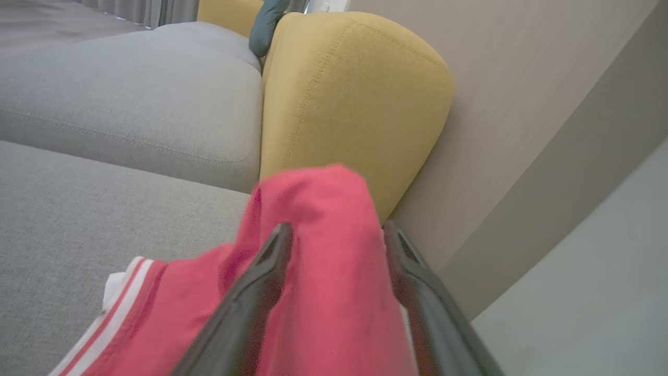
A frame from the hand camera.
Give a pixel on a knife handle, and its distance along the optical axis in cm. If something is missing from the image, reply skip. skip
How far away from the viewer does pixel (504, 305) sit? (in cm) 58.6
Point to the beige wall panel. If something is missing from the image, reply skip. (522, 104)
How much distance separates the camera from pixel (91, 282)? (in cm) 19.7
